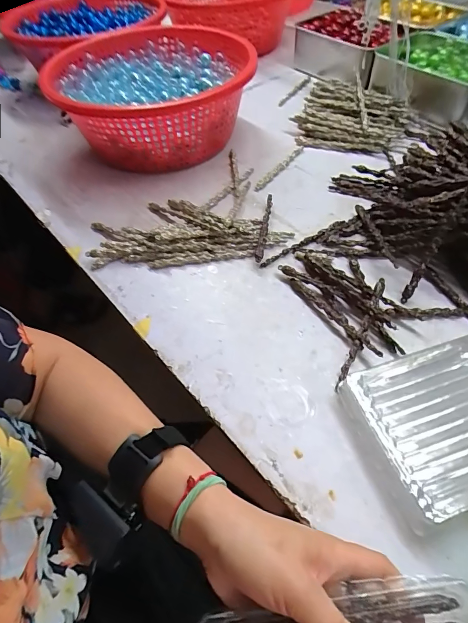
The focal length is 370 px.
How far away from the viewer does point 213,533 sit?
0.25 meters

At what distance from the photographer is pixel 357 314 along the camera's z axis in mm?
448

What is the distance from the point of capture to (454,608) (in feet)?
0.77

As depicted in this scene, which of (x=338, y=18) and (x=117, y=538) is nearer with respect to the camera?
(x=117, y=538)

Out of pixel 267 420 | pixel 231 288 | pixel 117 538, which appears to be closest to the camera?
pixel 117 538

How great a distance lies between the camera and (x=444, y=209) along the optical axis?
0.46 metres

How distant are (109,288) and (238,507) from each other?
0.33 meters

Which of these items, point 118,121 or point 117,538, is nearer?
point 117,538

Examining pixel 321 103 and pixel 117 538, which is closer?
pixel 117 538

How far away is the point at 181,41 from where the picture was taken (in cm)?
72.5

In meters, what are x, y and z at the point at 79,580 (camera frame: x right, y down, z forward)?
(-0.115, 0.200, 0.273)

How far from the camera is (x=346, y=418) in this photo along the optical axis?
0.37 metres

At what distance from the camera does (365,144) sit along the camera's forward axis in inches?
26.09

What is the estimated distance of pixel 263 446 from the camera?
1.178 ft

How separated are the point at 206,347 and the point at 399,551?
0.26 m

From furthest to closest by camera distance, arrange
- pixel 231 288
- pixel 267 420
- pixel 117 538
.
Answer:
pixel 231 288 > pixel 267 420 > pixel 117 538

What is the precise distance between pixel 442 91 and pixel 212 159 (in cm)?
43.7

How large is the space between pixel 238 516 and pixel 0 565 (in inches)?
5.77

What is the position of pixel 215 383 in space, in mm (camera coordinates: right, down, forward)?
(-20, 79, 404)

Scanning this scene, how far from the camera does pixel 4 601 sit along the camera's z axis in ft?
0.68

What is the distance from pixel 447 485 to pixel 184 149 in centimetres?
59.0

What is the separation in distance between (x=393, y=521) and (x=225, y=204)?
465mm

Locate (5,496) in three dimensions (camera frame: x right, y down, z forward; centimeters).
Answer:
(-14.3, 11.6, 22.9)
